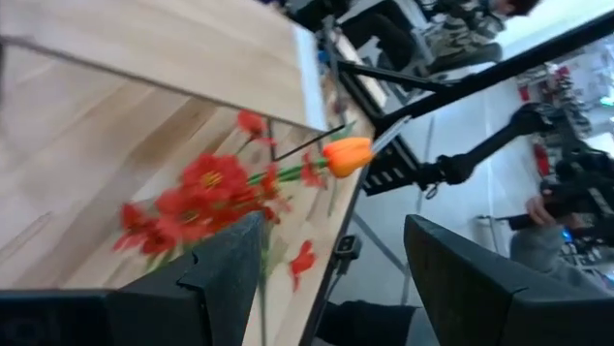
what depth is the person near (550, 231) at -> around 0.726 metres
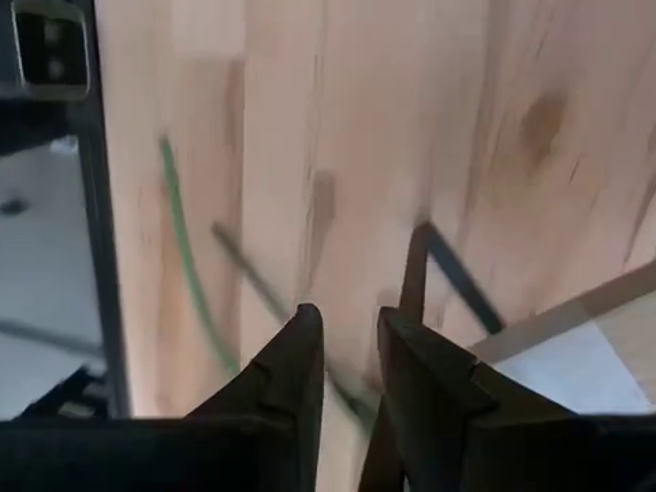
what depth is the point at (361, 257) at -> around 0.259 metres
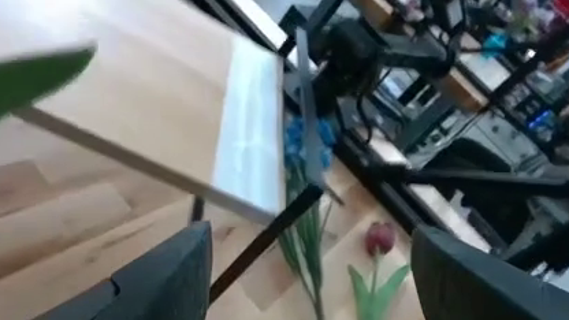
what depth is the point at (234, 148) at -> around 0.281 metres
